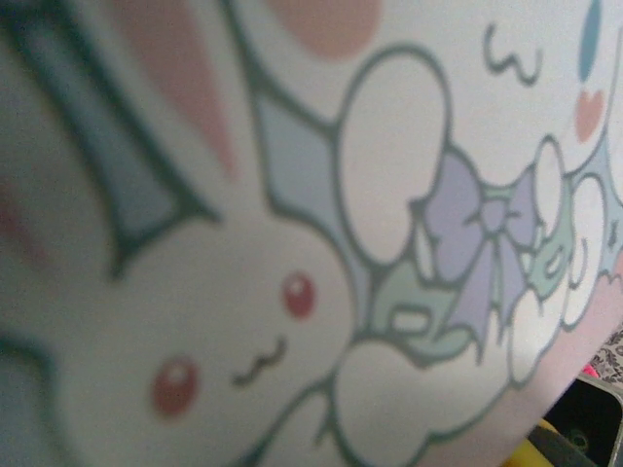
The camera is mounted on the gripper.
Q: What's the z-distance of the spot at pixel (622,369) from the camera? No need to be exact. Tell me briefly.
A: Approximately 50 centimetres.
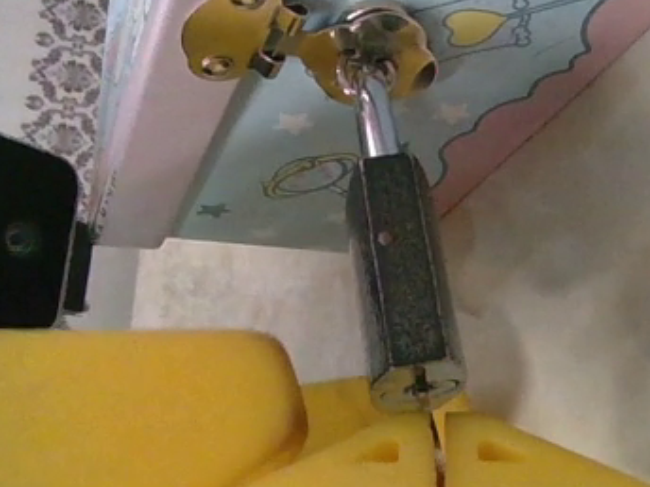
Q: What's the z-distance of the spot at pixel (426,138) from the camera? No need to be exact. Tell me briefly.
A: Approximately 14 centimetres.
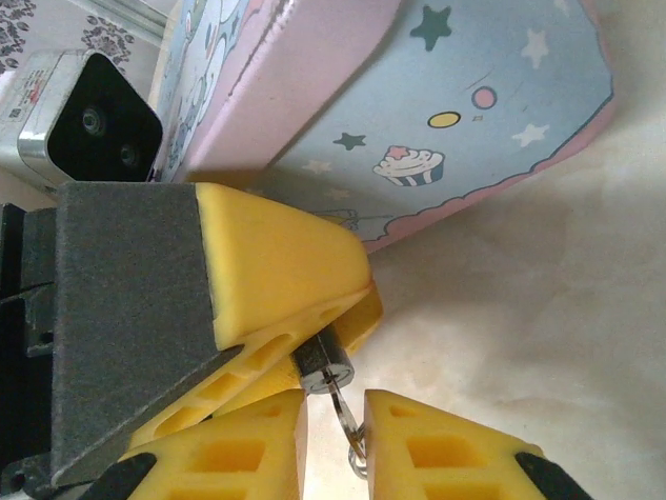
Q: What's the z-distance of the spot at pixel (577,412) from the camera? No need to be exact. Tell me briefly.
A: Approximately 10 centimetres.
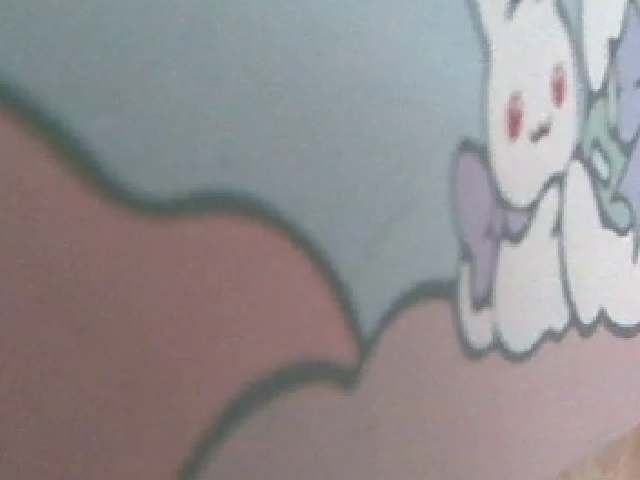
Q: What's the z-distance of the spot at pixel (483,52) from the camera? No need to be exact. Tell me briefly.
A: Approximately 7 centimetres.
